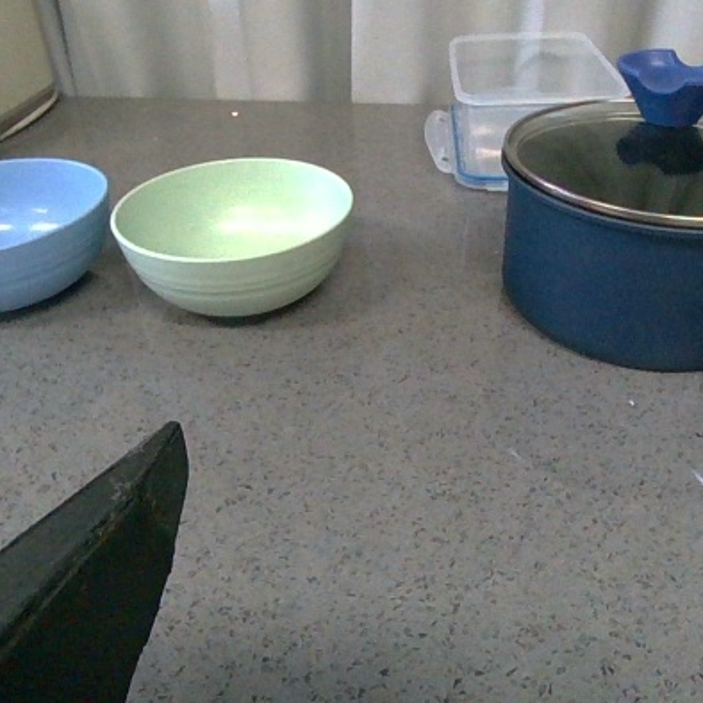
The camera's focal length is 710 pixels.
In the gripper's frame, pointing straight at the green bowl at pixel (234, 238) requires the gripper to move down.
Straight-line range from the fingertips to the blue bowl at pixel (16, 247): 34 cm.
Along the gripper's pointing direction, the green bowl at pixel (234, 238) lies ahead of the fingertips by 33 cm.
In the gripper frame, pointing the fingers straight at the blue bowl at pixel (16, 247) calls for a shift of 21 cm to the left and 10 cm down.
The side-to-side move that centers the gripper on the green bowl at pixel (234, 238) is 12 cm to the left.
